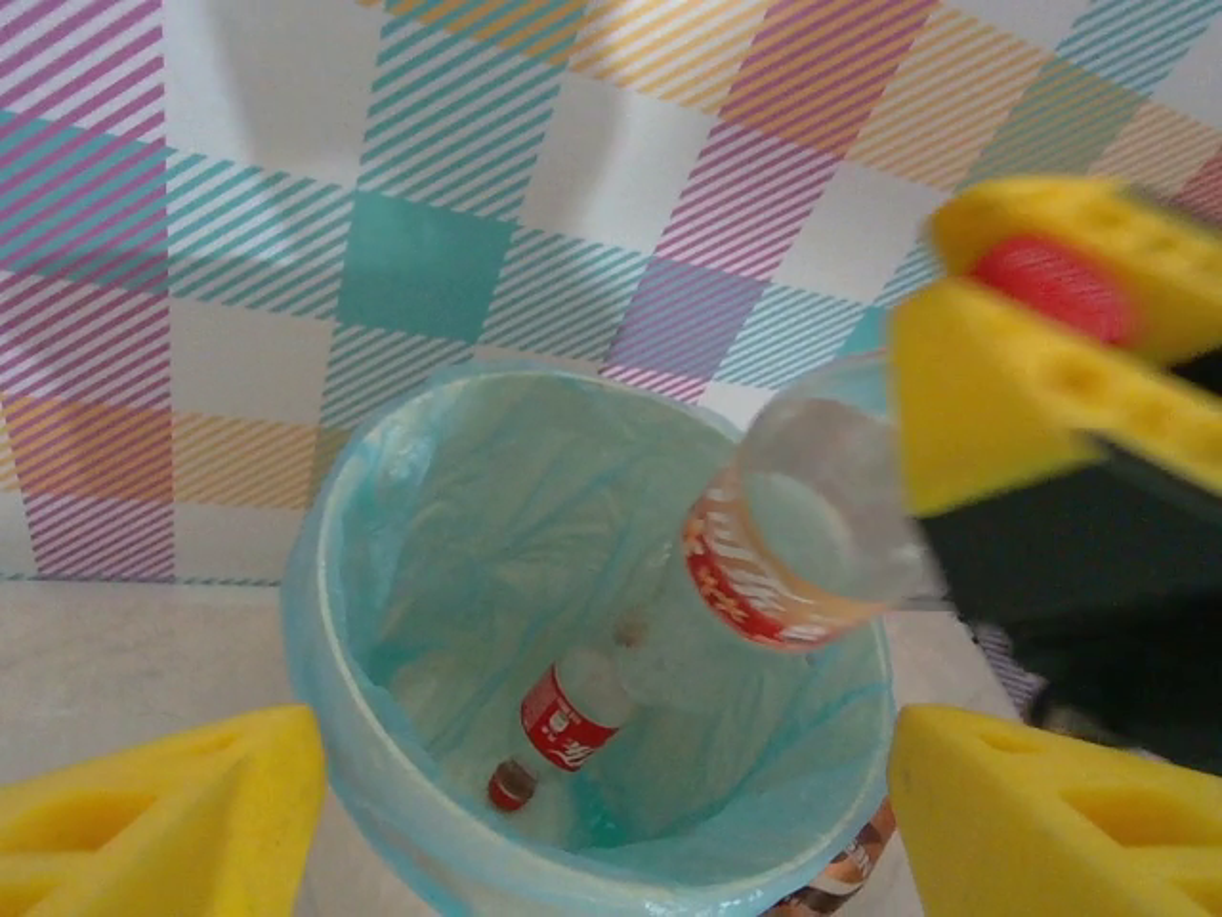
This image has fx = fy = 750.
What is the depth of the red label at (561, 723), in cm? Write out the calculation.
Real size ~ 5.6 cm
Edges: (529, 691), (591, 754)
Size in the image = sqrt((591 - 529)**2 + (754 - 691)**2) = 88 px
Depth = focal length * real size / size in the image = 750 * 5.6 / 88 = 47.7 cm
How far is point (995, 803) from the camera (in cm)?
7.0
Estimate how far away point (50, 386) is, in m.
0.43
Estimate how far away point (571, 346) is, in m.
0.50
